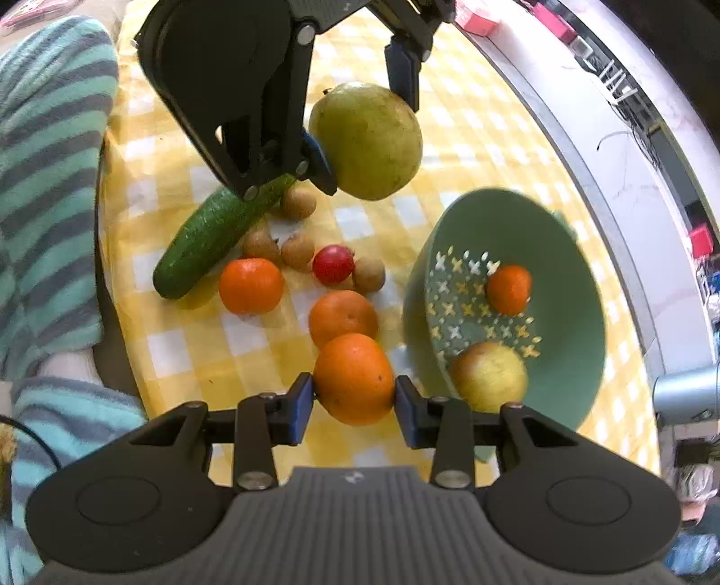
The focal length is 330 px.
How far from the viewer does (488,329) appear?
299 mm

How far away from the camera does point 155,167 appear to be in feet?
0.774

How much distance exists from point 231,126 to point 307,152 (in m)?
0.044

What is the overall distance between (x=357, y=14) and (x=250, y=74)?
1.673 ft

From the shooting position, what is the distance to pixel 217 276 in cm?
23.5

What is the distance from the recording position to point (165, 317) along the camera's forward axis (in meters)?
0.215

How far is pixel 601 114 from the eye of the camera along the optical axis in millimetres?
1062

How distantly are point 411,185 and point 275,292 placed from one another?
180 millimetres

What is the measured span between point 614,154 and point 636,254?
0.479 m

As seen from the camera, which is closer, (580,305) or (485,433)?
(485,433)

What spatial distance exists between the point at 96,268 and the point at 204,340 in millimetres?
138

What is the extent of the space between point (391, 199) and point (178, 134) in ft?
0.689

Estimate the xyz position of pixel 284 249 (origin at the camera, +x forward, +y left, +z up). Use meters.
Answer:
(0.243, 0.052, 0.039)

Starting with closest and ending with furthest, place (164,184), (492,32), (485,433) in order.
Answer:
1. (485,433)
2. (164,184)
3. (492,32)

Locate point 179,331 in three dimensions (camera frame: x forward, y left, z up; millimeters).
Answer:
(216, 124, -21)

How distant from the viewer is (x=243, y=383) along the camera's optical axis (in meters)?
0.222

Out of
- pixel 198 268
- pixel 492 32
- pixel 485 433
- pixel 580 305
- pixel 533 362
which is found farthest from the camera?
pixel 492 32

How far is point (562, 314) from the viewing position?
278mm

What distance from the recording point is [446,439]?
0.254ft

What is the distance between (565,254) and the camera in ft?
0.862

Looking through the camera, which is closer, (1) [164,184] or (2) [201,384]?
(2) [201,384]

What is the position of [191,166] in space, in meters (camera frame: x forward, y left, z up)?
(0.246, 0.139, 0.116)

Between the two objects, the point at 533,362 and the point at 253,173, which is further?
the point at 533,362
